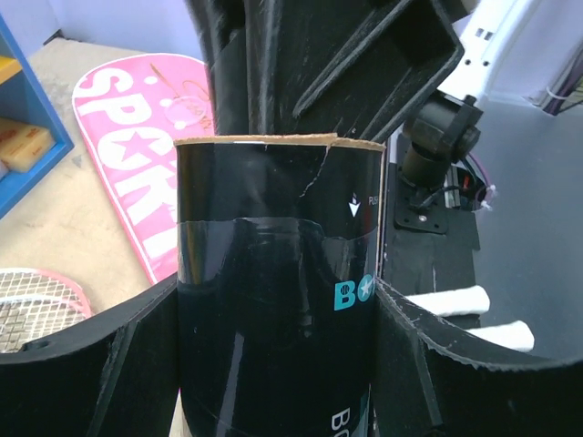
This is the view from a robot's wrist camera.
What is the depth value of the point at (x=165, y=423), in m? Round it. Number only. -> 0.11
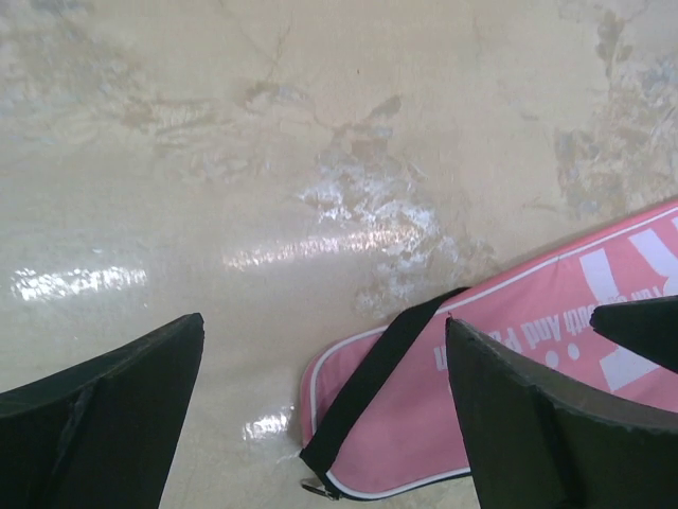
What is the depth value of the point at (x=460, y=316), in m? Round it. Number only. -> 0.28
